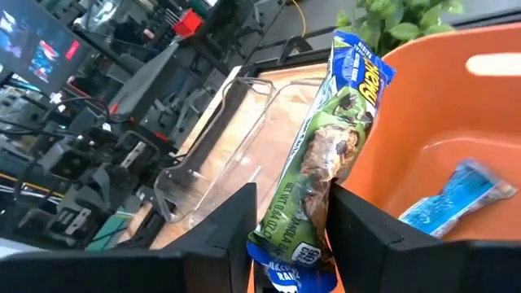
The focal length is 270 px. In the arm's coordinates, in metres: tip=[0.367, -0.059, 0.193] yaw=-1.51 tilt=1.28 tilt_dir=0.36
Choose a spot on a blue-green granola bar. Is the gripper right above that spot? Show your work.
Blue-green granola bar: at (326, 155)
Going straight down, the gripper lands: below the picture
Offset right in the picture ≈ 0.025 m
Offset up in the picture ≈ -0.004 m
Picture right, in the arm's axes = (cos(yaw), sin(yaw)) = (cos(-1.51), sin(-1.51)) = (0.061, -0.998)
Picture up, in the arm's axes = (-sin(yaw), cos(yaw)) = (0.998, 0.061)
Move = offset right * picture right + offset up * picture up = 0.025 * (0.061, -0.998) + (-0.004) * (0.998, 0.061) = (-0.002, -0.025) m
Goal = tip + move = (0.367, -0.059) + (-0.002, -0.025) = (0.365, -0.084) m
Length of the move = sqrt((-0.002)^2 + (-0.025)^2) = 0.025 m
Lined up (within 0.02 m)? 0.025 >= 0.02, so no
